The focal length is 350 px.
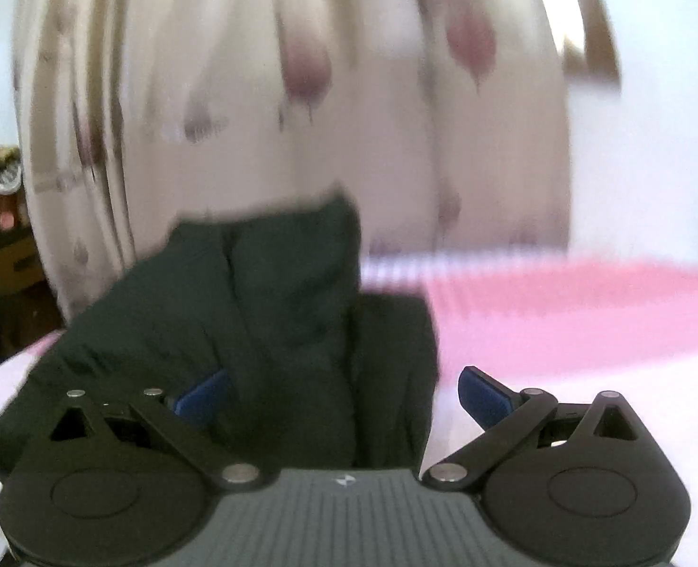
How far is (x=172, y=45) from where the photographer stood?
601 mm

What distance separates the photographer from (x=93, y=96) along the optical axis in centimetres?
63.2

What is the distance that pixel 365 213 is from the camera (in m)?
0.649

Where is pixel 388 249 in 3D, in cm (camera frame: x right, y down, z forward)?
(7.4, -6.4, 66.4)

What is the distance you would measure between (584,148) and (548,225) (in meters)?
0.171

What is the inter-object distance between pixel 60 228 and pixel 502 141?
3.891 ft

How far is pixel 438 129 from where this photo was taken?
0.550 m

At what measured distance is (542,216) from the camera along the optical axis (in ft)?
1.886

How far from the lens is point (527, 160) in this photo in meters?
0.545

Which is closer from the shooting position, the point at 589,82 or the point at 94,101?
the point at 589,82

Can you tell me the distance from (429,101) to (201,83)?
1.595ft

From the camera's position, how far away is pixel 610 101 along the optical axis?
0.471 m

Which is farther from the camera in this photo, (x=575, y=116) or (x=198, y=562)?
(x=575, y=116)

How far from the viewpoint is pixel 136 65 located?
1.924ft

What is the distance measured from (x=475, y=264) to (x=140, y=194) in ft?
2.436

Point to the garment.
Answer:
[235,329]

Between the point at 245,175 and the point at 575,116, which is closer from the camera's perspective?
the point at 575,116

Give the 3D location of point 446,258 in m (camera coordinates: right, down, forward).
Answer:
(0.181, -0.047, 0.638)
